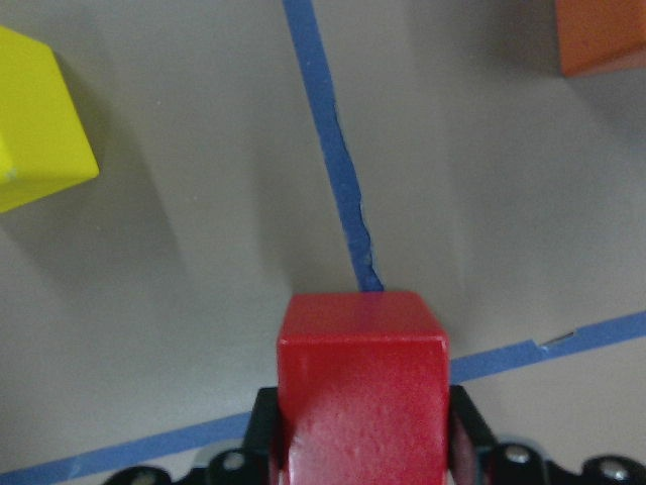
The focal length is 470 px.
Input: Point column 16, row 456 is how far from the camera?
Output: 195 mm
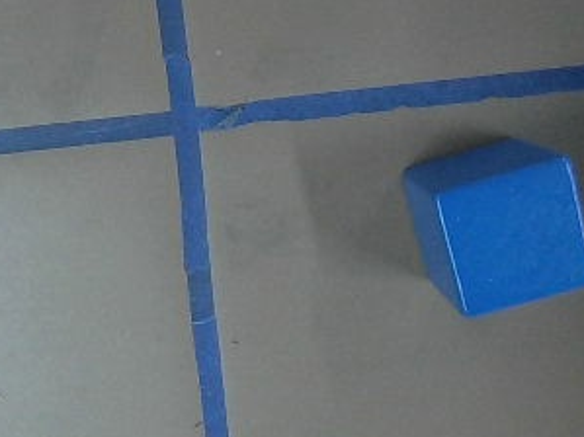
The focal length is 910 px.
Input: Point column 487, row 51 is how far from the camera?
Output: 371 mm
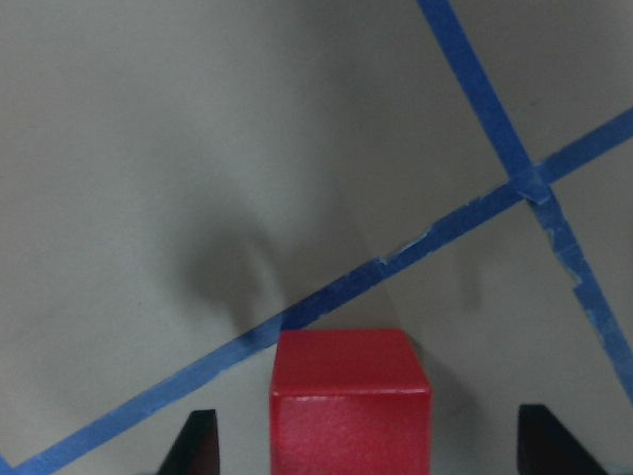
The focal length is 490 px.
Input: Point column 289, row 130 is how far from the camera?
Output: 179 mm
